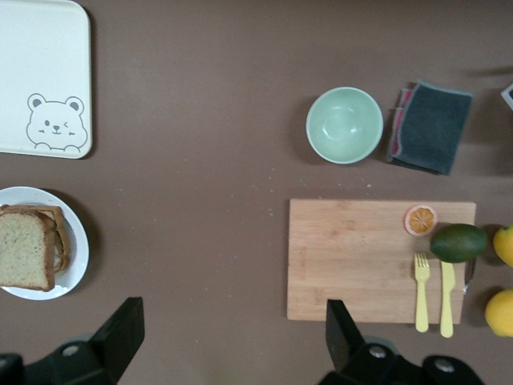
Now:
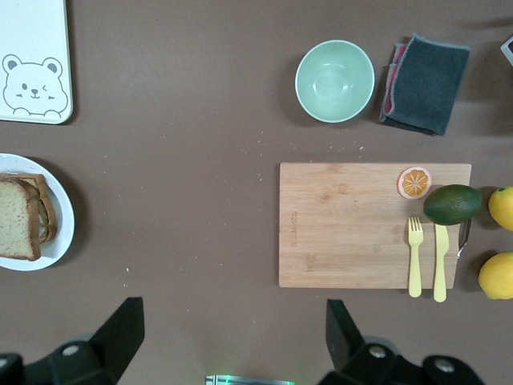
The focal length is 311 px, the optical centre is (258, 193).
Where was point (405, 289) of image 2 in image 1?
[412, 323]
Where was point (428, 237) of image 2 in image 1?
[434, 273]
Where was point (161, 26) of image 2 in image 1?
[179, 69]
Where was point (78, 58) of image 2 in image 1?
[99, 97]
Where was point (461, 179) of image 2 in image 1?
[466, 217]
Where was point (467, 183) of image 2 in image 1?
[472, 221]
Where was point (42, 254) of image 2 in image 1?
[56, 284]
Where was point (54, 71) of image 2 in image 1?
[76, 109]
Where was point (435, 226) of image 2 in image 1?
[441, 263]
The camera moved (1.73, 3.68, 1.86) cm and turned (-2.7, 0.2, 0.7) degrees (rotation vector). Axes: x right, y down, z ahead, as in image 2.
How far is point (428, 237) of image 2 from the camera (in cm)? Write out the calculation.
Match in image 1: (434, 273)
Lens distortion: small
With the camera's turn undone = (434, 273) rotated by (2.7, -0.2, -0.7) degrees = (432, 255)
Parallax in y = 255 - 237 = 18 px
Pixels from centre = 255 - 193 = 62 px
Depth = (focal length · move down - pixels from centre · move ahead) / parallax = (311 · 3.68 - 62 · 1.86) / 18 = (1144.48 - 115.32) / 18 = 1029.16 / 18 = 57.2 cm
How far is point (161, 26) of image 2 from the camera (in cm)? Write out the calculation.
Match in image 1: (179, 69)
Lens distortion: small
With the camera's turn undone = (179, 69) rotated by (2.7, -0.2, -0.7) degrees = (175, 53)
Parallax in y = 53 - 26 = 27 px
Pixels from centre = 53 - 193 = -140 px
Depth = (focal length · move down - pixels from centre · move ahead) / parallax = (311 · 3.68 - (-140) · 1.86) / 27 = (1144.48 - (-260.4)) / 27 = 1404.88 / 27 = 52.0 cm
